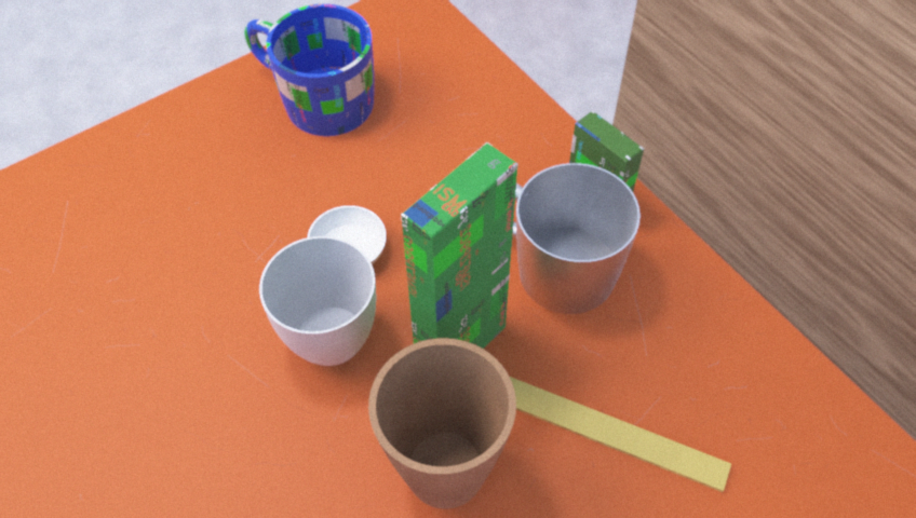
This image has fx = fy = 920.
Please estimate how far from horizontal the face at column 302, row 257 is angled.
87°
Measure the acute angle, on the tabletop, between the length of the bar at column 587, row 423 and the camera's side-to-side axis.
24°
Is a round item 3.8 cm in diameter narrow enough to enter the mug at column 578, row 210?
yes
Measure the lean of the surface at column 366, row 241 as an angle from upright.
90°
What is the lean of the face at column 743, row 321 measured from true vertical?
90°
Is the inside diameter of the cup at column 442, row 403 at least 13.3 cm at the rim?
no
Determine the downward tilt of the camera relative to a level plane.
56°
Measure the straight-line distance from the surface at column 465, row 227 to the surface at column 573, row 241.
19.0 cm
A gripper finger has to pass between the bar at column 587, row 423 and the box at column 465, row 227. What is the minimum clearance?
1.1 cm
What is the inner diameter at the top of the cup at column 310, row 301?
6.6 cm
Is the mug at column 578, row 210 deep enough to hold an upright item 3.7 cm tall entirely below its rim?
yes
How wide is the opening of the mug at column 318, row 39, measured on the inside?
7.0 cm
